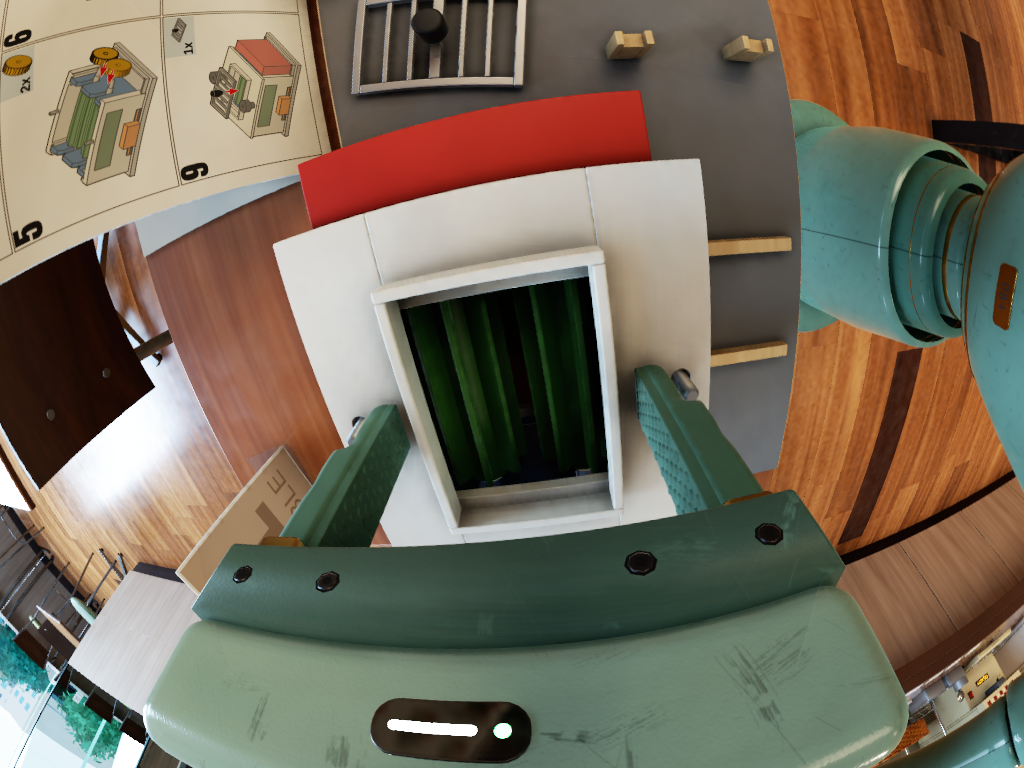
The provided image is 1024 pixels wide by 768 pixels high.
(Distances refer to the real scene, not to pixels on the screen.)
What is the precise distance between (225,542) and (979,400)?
2.397m

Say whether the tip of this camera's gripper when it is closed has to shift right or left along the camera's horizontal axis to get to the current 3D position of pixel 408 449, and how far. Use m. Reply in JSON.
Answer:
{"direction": "left", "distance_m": 0.042}

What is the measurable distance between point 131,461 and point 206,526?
0.466 m

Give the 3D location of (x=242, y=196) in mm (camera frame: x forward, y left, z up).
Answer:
(217, 178, 123)

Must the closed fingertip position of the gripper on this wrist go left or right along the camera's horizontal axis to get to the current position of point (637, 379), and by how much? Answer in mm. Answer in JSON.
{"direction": "right", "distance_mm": 42}

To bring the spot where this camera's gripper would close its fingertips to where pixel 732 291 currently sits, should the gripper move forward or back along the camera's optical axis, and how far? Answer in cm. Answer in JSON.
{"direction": "forward", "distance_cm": 7.6}

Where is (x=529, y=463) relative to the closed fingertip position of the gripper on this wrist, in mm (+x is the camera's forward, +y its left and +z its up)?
(70, -8, -33)

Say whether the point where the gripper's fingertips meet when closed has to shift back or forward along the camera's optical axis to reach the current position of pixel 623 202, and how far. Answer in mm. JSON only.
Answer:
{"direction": "back", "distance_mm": 33}

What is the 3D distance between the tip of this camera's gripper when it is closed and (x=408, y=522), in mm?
79

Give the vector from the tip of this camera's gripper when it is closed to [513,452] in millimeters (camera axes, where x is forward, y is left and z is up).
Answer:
(43, 1, -23)

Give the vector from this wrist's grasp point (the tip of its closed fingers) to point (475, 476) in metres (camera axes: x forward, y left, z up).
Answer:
(0.056, 0.020, -0.037)

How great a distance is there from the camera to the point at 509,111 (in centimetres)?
11.4

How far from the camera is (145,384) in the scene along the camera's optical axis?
14.55 inches

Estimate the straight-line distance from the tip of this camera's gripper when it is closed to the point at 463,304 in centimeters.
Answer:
5.1

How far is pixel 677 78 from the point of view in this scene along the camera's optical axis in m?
0.175

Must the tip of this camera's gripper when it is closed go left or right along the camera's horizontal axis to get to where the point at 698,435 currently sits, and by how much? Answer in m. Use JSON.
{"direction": "right", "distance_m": 0.046}

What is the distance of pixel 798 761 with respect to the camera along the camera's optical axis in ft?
0.074

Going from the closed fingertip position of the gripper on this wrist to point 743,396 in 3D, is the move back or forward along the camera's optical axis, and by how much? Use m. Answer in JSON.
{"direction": "forward", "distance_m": 0.107}

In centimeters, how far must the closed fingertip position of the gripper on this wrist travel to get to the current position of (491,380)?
3.2

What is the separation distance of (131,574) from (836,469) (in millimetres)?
3545
